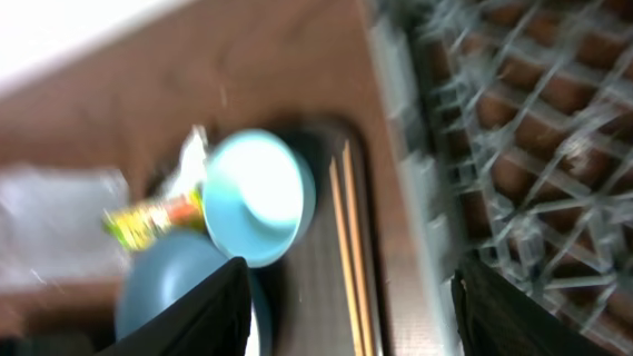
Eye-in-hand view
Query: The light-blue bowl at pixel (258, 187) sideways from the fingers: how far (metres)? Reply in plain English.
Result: The arm's lateral step to align the jaws with the light-blue bowl at pixel (258, 187) is 0.096 m to the left.
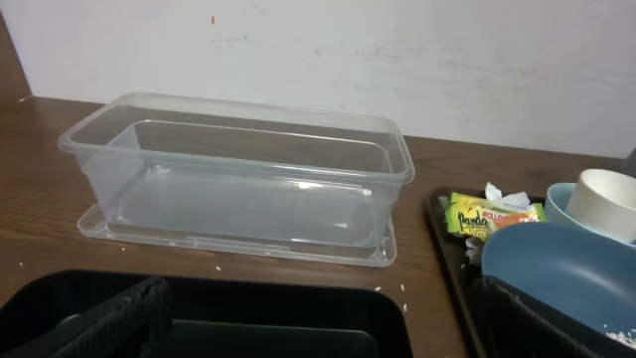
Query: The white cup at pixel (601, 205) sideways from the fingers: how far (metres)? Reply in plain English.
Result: The arm's lateral step to align the jaws with the white cup at pixel (601, 205) is 0.285 m to the right.
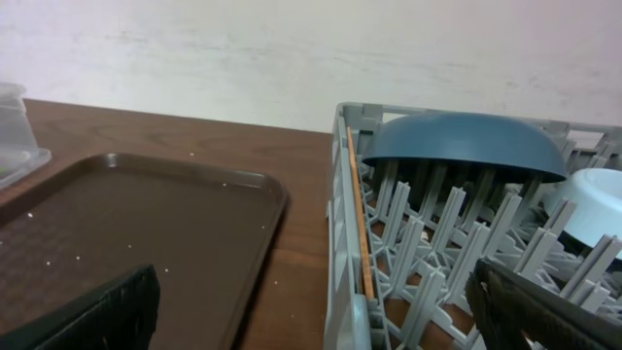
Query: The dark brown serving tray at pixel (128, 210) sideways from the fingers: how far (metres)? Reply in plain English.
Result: The arm's lateral step to align the jaws with the dark brown serving tray at pixel (128, 210) is 0.216 m to the left.
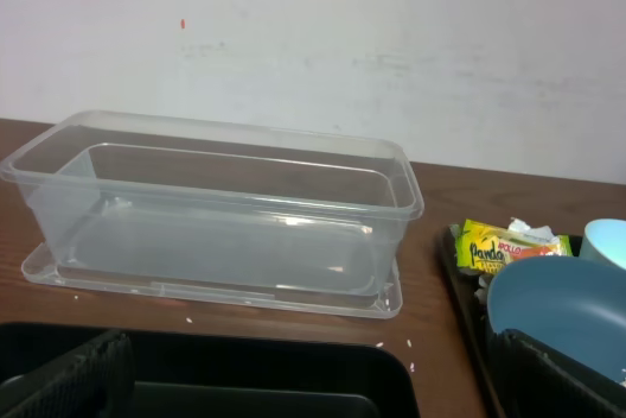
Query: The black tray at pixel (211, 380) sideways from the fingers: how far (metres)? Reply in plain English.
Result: The arm's lateral step to align the jaws with the black tray at pixel (211, 380) is 0.065 m to the left.
